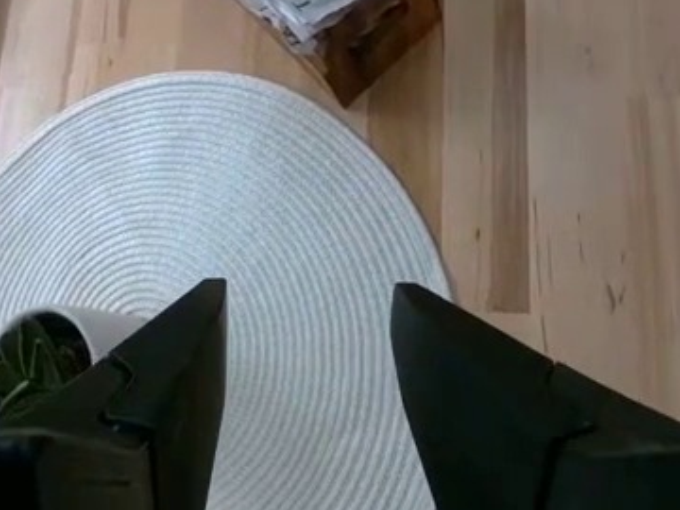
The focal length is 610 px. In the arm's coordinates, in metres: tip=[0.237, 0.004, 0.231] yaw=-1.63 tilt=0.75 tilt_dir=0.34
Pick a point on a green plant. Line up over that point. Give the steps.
Green plant: at (40, 359)
Where the gripper would land: (439, 382)
Offset right in the image ~ -0.185 m
Offset up in the image ~ 0.010 m
Image right, in the arm's axes = (cos(yaw), sin(yaw)) = (cos(-1.63), sin(-1.63)) = (-0.059, -0.998)
Image up, in the arm's axes = (-sin(yaw), cos(yaw)) = (0.998, -0.059)
Move = offset right * image right + offset up * image up = -0.185 * (-0.059, -0.998) + 0.010 * (0.998, -0.059) = (0.021, 0.184) m
New position = tip + move = (0.237, 0.004) + (0.021, 0.184) = (0.258, 0.188) m
Distance to move = sqrt(0.021**2 + 0.184**2) = 0.185 m
Lined up before moving (within 0.02 m)? 0.185 >= 0.02, so no
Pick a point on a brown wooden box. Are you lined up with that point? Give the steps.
Brown wooden box: at (393, 16)
Where the gripper would land: (439, 382)
Offset right in the image ~ -0.001 m
Offset up in the image ~ 0.188 m
Image right, in the arm's axes = (cos(yaw), sin(yaw)) = (cos(-1.63), sin(-1.63)) = (-0.059, -0.998)
Image up, in the arm's axes = (-sin(yaw), cos(yaw)) = (0.998, -0.059)
Move = offset right * image right + offset up * image up = -0.001 * (-0.059, -0.998) + 0.188 * (0.998, -0.059) = (0.188, -0.010) m
New position = tip + move = (0.237, 0.004) + (0.188, -0.010) = (0.425, -0.006) m
Distance to move = sqrt(0.188**2 + (-0.010)**2) = 0.188 m
Lined up (within 0.02 m)? 0.188 >= 0.02, so no
